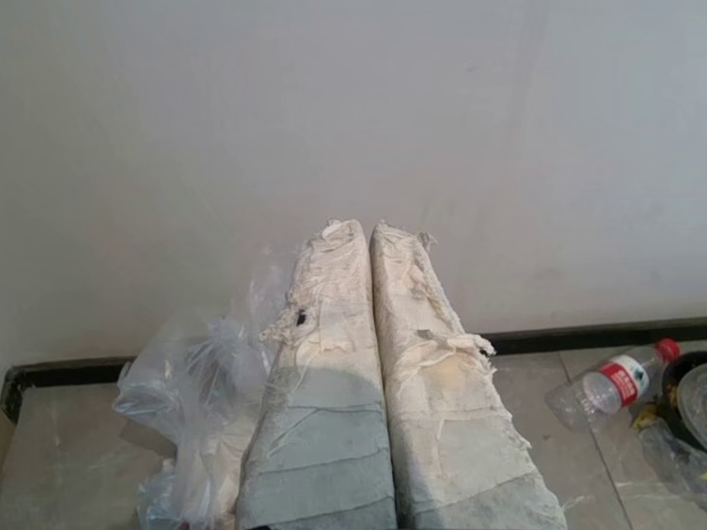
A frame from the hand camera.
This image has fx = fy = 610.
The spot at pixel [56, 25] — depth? around 52.4 cm
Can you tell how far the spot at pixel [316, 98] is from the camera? around 60.9 cm
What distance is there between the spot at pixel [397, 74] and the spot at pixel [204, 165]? around 22.1 cm
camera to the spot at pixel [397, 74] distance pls around 60.5 cm
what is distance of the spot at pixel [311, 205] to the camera around 70.5 cm
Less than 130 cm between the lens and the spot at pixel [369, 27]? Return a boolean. true
